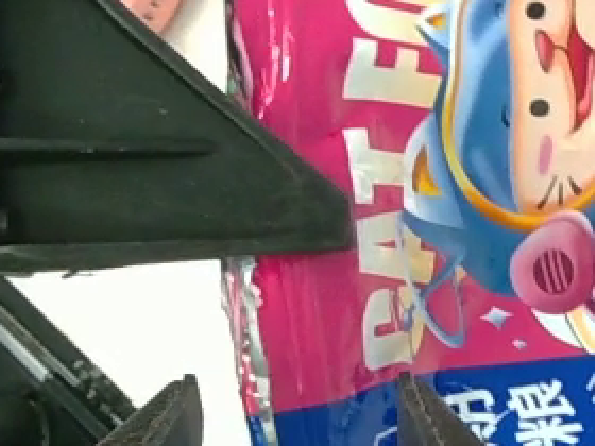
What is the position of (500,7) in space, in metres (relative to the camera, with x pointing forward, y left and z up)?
(0.221, -0.053, 0.056)

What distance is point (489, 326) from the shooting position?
8.74 inches

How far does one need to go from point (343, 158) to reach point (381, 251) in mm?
24

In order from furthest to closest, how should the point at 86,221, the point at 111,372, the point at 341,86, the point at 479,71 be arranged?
the point at 111,372
the point at 479,71
the point at 341,86
the point at 86,221

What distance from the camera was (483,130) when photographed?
0.718 feet

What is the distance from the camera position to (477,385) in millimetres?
217

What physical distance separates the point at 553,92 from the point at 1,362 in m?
0.506

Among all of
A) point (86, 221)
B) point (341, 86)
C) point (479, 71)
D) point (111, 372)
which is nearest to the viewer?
point (86, 221)

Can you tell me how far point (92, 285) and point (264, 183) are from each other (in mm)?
442

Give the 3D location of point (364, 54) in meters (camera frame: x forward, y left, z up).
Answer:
(0.200, -0.016, 0.040)

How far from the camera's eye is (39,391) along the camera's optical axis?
597 mm

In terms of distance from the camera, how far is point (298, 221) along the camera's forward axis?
17.8 cm

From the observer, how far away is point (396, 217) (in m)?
0.204

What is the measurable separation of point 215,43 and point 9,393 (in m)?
0.282

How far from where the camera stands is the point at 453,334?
0.215 meters

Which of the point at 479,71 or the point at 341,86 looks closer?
the point at 341,86

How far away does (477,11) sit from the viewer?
0.217m

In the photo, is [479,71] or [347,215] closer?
[347,215]

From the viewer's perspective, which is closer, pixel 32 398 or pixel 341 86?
pixel 341 86

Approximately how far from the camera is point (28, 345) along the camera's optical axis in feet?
2.019

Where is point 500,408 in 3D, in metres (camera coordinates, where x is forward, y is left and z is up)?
(0.217, -0.054, -0.049)
